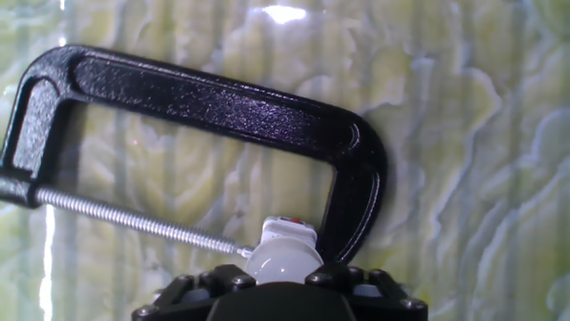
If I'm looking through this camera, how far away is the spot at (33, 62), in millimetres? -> ~315 mm
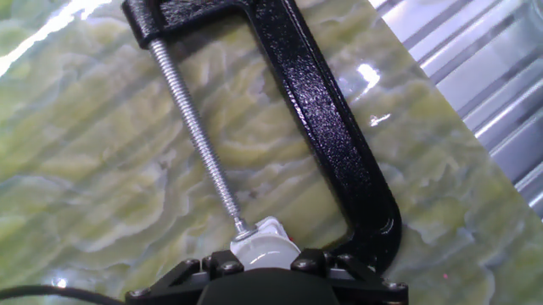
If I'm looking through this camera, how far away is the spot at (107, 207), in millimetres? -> ~330 mm
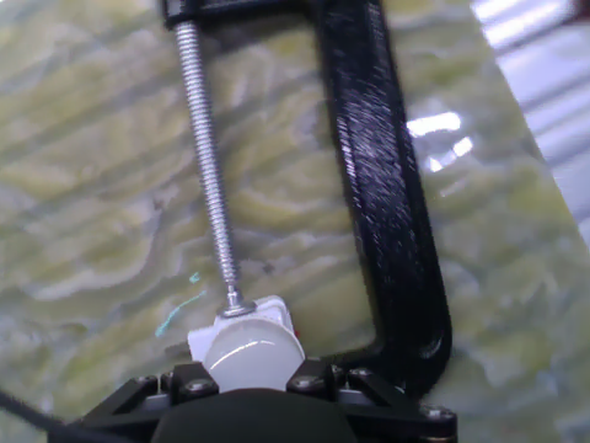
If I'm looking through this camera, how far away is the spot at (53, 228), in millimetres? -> ~345 mm
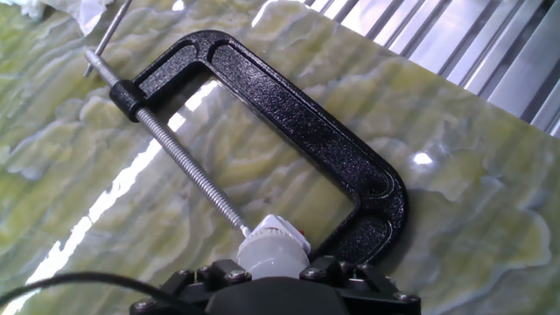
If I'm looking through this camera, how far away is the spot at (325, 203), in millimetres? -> ~351 mm
